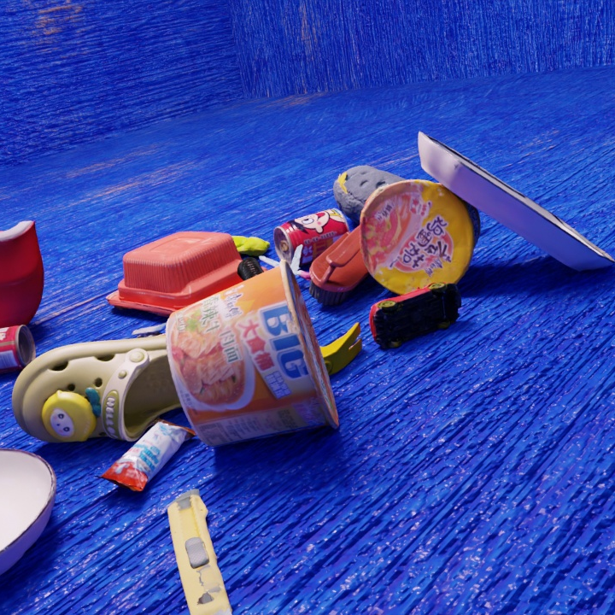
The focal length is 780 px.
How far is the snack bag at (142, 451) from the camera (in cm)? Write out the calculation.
Edges: (120, 485), (179, 425)
Physical size ≈ 7.1 cm
Size in pixels = √((179 − 120)² + (485 − 425)²) = 84 px
Distance = focal length × physical size ÷ size in pixels = 780 × 7.1 ÷ 84 = 65.9 cm
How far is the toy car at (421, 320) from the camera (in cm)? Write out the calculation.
Edges: (370, 328), (461, 299)
Physical size ≈ 9.9 cm
Size in pixels = √((461 − 370)² + (328 − 299)²) = 96 px
Distance = focal length × physical size ÷ size in pixels = 780 × 9.9 ÷ 96 = 80.4 cm
